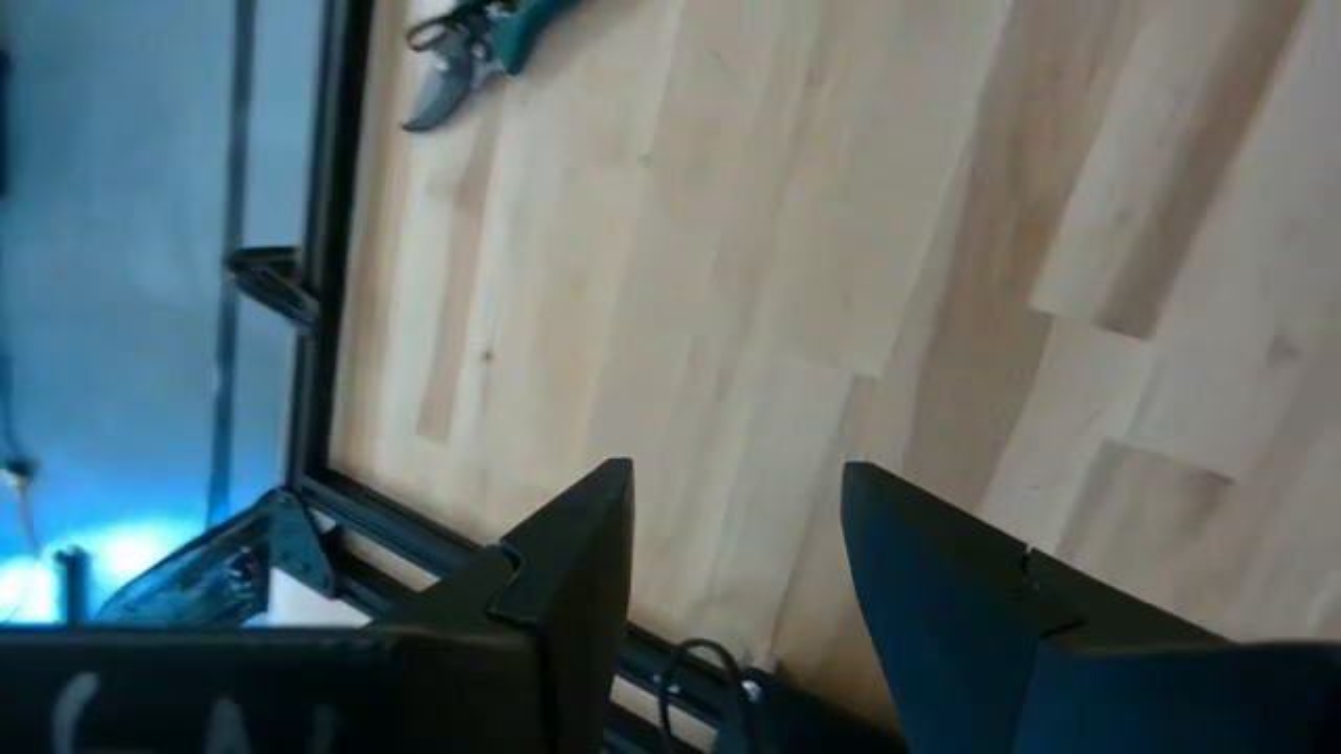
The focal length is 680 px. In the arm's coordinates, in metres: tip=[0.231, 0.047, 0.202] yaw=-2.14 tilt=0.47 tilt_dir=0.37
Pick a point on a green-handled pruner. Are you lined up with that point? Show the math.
Green-handled pruner: at (476, 40)
Spot straight below the gripper: (879, 392)
Offset right in the image ≈ -0.198 m
Offset up in the image ≈ 0.175 m
Image right, in the arm's axes = (cos(yaw), sin(yaw)) = (cos(-2.14), sin(-2.14)) = (-0.539, -0.842)
Image up, in the arm's axes = (-sin(yaw), cos(yaw)) = (0.842, -0.539)
Move = offset right * image right + offset up * image up = -0.198 * (-0.539, -0.842) + 0.175 * (0.842, -0.539) = (0.254, 0.072) m
Goal = tip + move = (0.231, 0.047) + (0.254, 0.072) = (0.485, 0.119) m
Distance to move = sqrt(0.254^2 + 0.072^2) = 0.264 m
Lined up (within 0.02 m)? 0.264 >= 0.02, so no
